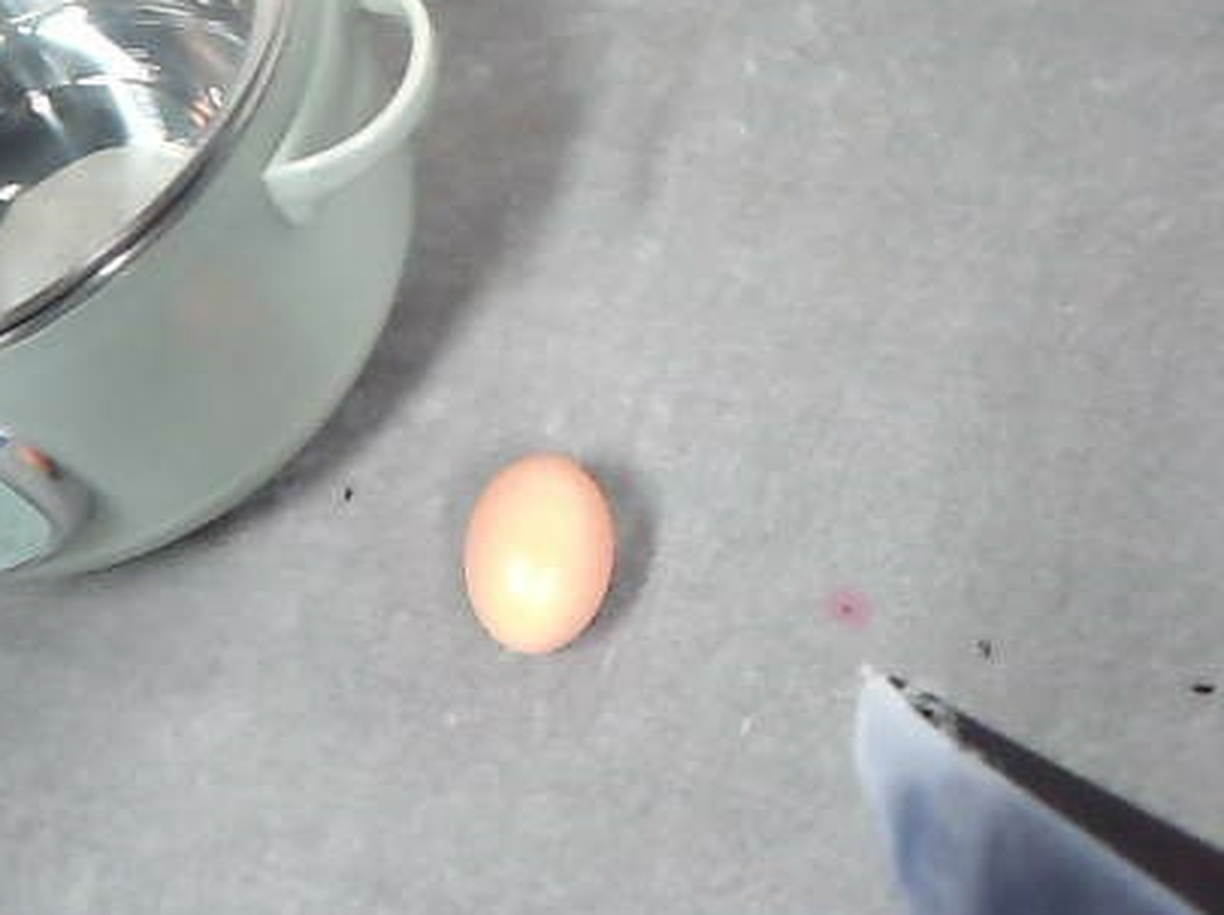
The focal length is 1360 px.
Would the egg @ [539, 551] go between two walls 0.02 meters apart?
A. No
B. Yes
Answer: A.
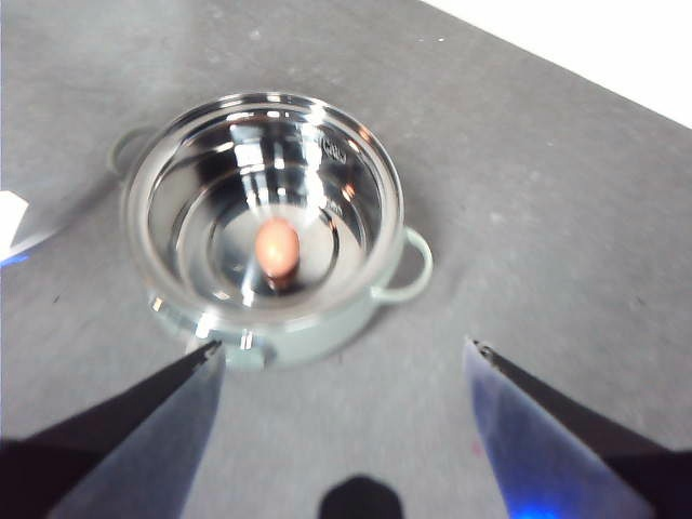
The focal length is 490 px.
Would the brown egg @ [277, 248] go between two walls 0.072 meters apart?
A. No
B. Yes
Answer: B.
